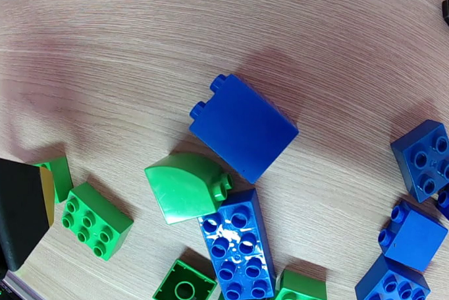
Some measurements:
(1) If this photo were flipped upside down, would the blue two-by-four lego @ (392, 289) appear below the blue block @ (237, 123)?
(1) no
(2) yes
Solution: (1)
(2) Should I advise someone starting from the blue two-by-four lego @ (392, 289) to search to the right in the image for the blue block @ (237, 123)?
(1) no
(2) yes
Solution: (1)
